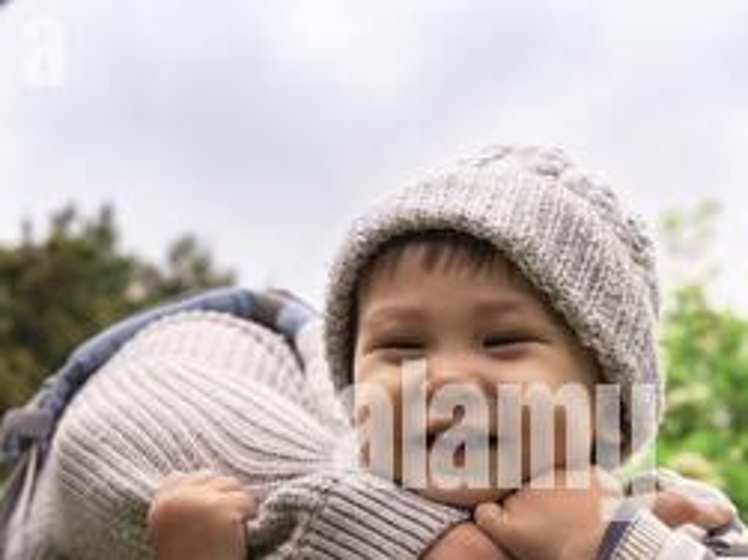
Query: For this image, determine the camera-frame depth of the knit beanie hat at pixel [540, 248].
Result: 1.44 m
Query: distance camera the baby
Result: 1.43 m
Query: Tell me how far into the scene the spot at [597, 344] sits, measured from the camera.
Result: 1.47 m
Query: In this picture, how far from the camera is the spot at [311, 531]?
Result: 1.44 m
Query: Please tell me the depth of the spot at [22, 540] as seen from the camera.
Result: 1.75 m
